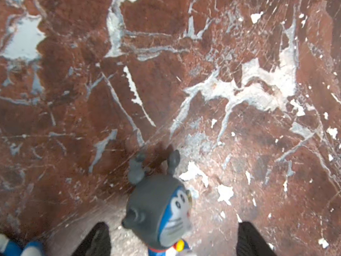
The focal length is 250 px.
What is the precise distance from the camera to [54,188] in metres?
0.122

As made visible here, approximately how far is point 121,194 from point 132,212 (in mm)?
23

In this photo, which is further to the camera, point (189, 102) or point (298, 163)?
point (298, 163)

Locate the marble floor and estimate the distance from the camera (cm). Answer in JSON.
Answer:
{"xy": [204, 44], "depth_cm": 13.1}

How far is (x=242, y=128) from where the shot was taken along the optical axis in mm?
145

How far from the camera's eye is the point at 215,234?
5.90 inches

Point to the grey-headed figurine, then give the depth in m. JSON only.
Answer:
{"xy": [159, 216], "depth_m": 0.105}

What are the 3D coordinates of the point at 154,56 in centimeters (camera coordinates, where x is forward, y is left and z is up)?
(12.5, 0.8, 3.4)

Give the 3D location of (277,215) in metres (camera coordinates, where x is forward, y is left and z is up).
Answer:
(0.161, -0.065, -0.048)

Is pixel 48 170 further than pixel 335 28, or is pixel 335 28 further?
pixel 335 28

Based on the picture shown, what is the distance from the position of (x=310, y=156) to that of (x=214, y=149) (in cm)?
6.7

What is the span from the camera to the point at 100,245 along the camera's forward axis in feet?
0.297

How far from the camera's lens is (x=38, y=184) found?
12.0cm

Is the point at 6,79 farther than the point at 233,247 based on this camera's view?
No

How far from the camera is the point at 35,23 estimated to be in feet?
0.356

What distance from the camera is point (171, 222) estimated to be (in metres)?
0.106

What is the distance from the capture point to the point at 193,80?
0.133 metres

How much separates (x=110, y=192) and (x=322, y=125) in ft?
0.439

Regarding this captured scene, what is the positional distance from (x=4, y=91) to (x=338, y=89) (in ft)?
0.617
